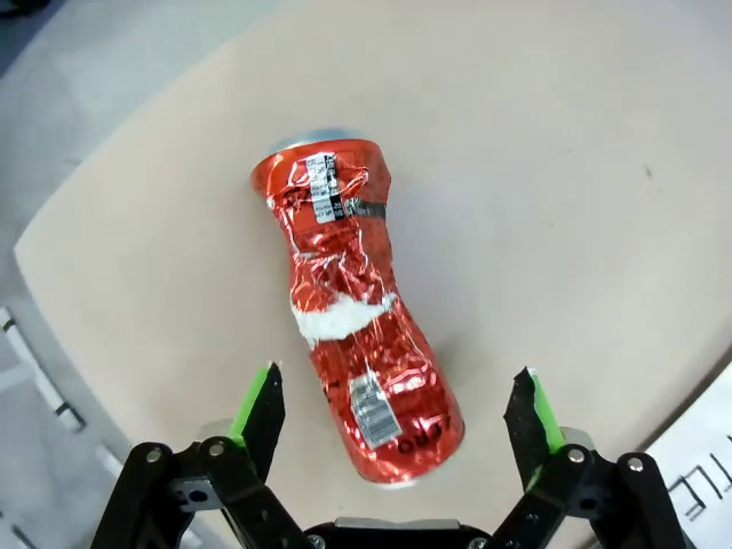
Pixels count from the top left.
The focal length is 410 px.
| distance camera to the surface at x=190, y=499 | 89 millimeters. |
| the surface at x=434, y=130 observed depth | 167 millimeters. |
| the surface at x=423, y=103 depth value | 166 millimeters. |
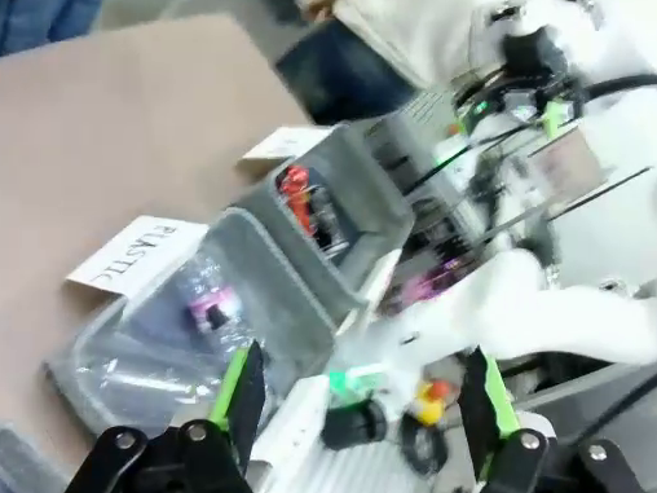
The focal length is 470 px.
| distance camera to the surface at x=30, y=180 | 476 millimeters. |
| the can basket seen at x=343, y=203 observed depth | 923 millimeters. |
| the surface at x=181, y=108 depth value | 727 millimeters. |
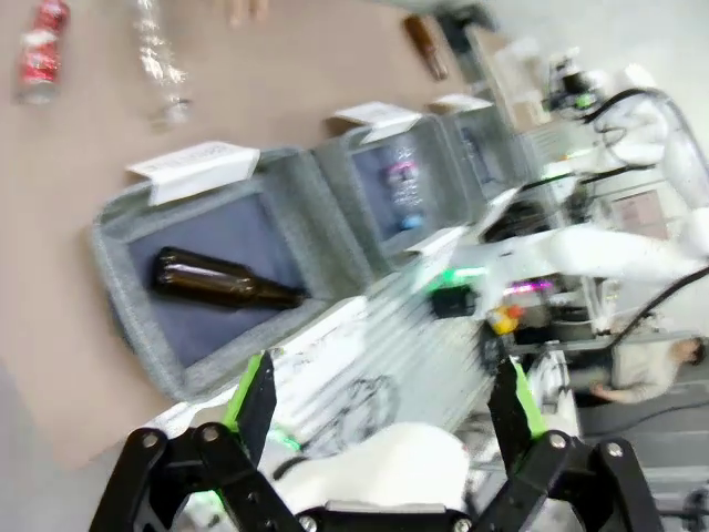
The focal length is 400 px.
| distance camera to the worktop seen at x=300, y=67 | 658 millimeters. |
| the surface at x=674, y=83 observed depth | 2590 millimeters. |
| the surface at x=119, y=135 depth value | 421 millimeters. |
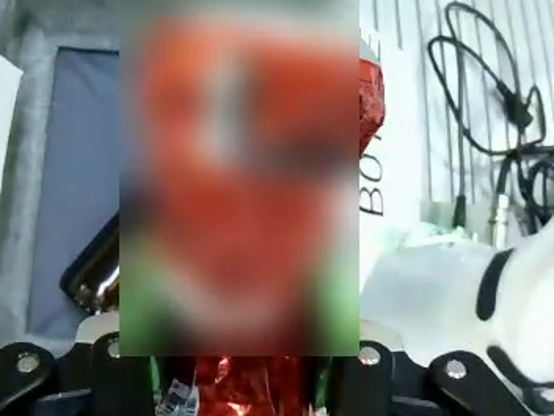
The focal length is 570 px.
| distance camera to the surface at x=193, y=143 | 106 millimeters. |
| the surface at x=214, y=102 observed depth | 106 millimeters. |
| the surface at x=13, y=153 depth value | 381 millimeters. |
